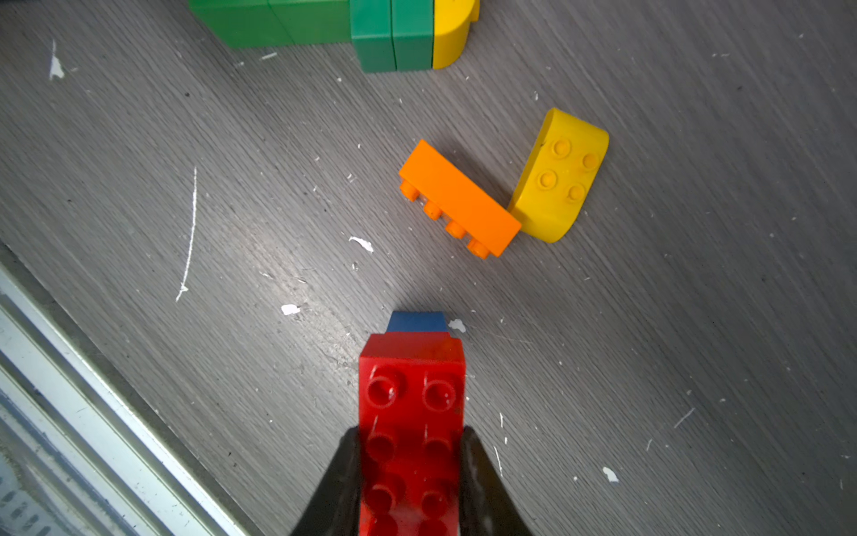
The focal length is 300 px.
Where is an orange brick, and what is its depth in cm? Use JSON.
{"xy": [477, 216], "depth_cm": 14.4}
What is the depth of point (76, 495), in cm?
20.6
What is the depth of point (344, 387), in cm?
19.0
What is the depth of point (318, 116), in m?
0.173
